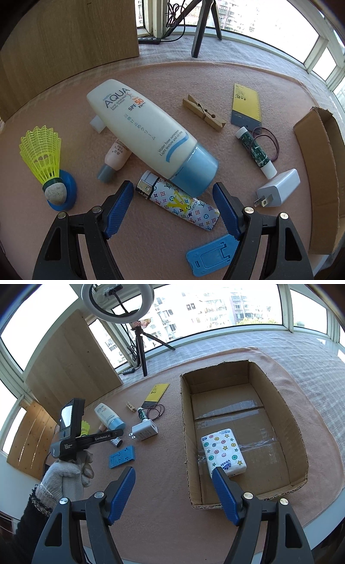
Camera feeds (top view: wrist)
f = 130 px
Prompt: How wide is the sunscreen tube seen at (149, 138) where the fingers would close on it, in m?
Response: 0.045 metres

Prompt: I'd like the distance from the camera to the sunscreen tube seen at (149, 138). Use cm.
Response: 10.1 centimetres

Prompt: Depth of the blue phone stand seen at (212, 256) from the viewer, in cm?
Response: 9.3 centimetres

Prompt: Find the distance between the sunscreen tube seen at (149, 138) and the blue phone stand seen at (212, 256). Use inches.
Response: 5.1 inches

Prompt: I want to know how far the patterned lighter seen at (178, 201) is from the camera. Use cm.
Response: 11.0 centimetres

